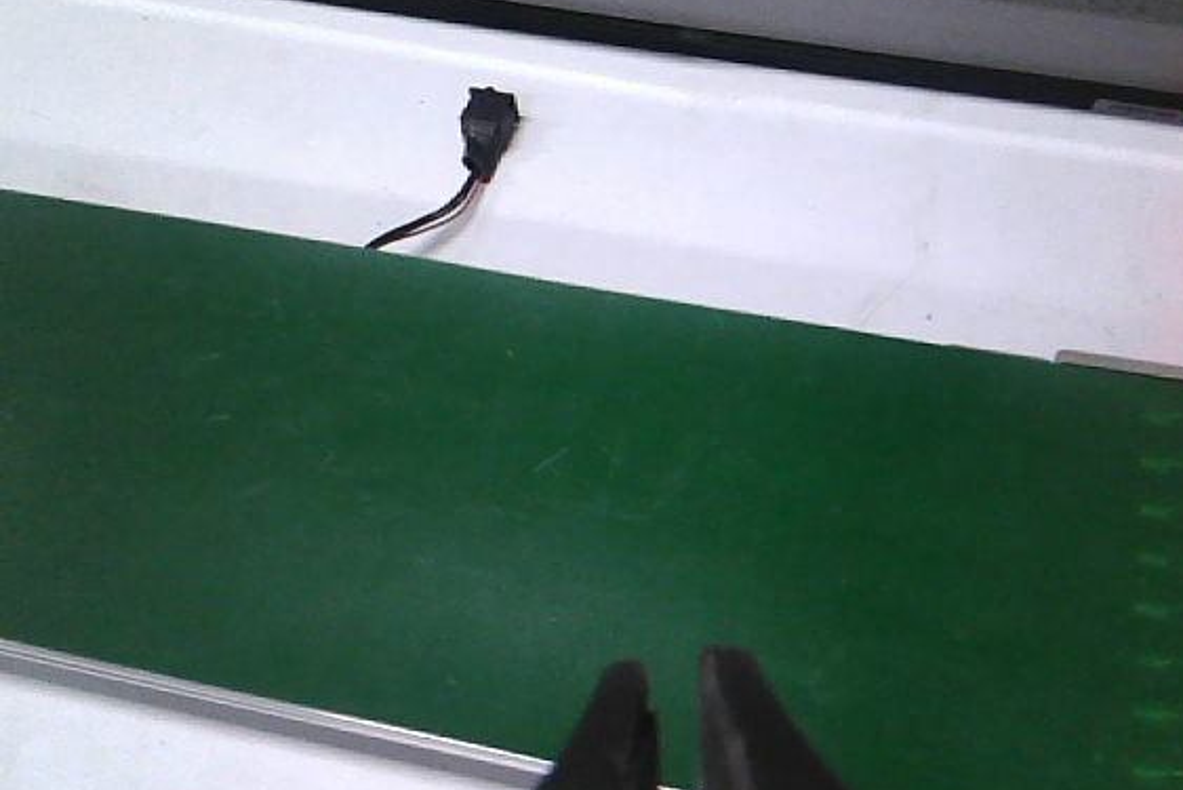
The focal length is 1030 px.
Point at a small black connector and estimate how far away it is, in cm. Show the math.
Position in the image: (489, 121)
Edge pixels: (470, 171), (499, 91)
Size in pixels = √((499 − 470)² + (171 − 91)²) = 85 px
True size ≈ 3.8 cm
Depth = focal length × true size / size in pixels = 1030 × 3.8 / 85 = 46.0 cm
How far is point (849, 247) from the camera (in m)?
0.424
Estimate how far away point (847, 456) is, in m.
0.308
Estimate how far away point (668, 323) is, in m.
0.330
